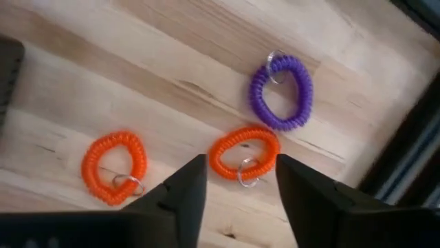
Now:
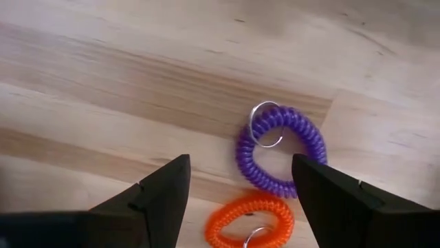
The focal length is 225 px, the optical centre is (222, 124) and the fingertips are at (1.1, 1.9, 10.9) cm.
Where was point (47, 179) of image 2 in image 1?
[78, 82]
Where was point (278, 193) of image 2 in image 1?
[273, 125]
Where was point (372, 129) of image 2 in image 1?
[340, 90]
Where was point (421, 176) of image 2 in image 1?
[365, 132]
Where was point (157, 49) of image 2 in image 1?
out of view
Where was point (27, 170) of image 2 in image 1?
[60, 69]
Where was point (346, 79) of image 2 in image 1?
[331, 49]
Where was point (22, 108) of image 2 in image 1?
[74, 7]
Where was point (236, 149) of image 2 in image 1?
[250, 85]
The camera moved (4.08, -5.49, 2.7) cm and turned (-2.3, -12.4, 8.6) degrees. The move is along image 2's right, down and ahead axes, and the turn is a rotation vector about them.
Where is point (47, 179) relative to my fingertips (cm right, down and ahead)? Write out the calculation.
In image 1: (78, 82)
Lens distortion: small
Corrected for the turn = (78, 82) rotated by (2.3, 12.4, -8.6) degrees = (134, 94)
Parallax in x = 134 − 47 = 87 px
Pixels from centre = 134 − 222 = -88 px
Depth = (focal length × move right − pixels from centre × move ahead) ÷ parallax = (225 × 4.08 − (-88) × 2.7) ÷ 87 = (918 − (-237.6)) ÷ 87 = 1155.6 ÷ 87 = 13.3 cm
Right of the camera ≈ -10.5 cm
Down from the camera ≈ 3.3 cm
From the fingertips = (right, down, depth) − fingertips = (-10.5, 3.3, 13.3) − (1.1, 1.9, 10.9) = (-11.6, 1.4, 2.4) cm
Between the fingers? no
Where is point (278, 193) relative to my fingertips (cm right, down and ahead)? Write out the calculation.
In image 1: (273, 125)
Lens distortion: small
Corrected for the turn = (273, 125) rotated by (2.3, 12.4, -8.6) degrees = (326, 104)
Parallax in y = 104 − 193 = -89 px
Pixels from centre = 104 − 124 = -20 px
Depth = (focal length × move down − pixels from centre × move ahead) ÷ parallax = (225 × (-5.49) − (-20) × 2.7) ÷ (-89) = (-1235.25 − (-54)) ÷ (-89) = -1181.25 ÷ (-89) = 13.3 cm
Right of the camera = (x − centre x) × depth ÷ focal length = (278 − 222) × 13.3 ÷ 225 = 3.3 cm
Down from the camera = (y − centre y) × depth ÷ focal length = (193 − 124) × 13.3 ÷ 225 = 4.1 cm
From the fingertips = (right, down, depth) − fingertips = (3.3, 4.1, 13.3) − (1.1, 1.9, 10.9) = (2.2, 2.2, 2.4) cm
Between the fingers? no
